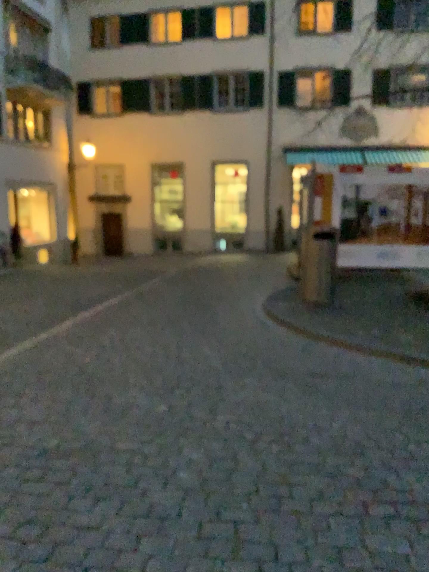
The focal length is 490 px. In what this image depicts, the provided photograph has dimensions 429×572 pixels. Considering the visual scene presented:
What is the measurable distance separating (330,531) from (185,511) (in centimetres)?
67

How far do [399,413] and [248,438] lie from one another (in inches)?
46.5

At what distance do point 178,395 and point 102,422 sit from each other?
0.70m

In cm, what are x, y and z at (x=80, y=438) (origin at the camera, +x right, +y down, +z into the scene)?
(-84, 100, 308)

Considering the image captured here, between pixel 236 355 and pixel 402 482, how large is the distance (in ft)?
7.86

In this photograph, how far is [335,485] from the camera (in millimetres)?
2543

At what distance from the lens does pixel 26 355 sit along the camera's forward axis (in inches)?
194

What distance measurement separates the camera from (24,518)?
7.44ft

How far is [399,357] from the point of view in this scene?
185 inches

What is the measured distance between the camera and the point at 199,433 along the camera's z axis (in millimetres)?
3152

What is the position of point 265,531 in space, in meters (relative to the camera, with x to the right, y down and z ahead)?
(0.23, 1.12, 2.16)

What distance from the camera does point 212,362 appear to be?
4.62 m

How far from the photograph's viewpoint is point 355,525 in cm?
222

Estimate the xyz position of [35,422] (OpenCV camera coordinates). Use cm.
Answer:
(-122, 98, 332)

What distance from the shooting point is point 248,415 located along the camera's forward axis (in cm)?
344

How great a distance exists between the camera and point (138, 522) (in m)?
2.23

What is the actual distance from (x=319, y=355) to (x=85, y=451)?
8.73 ft
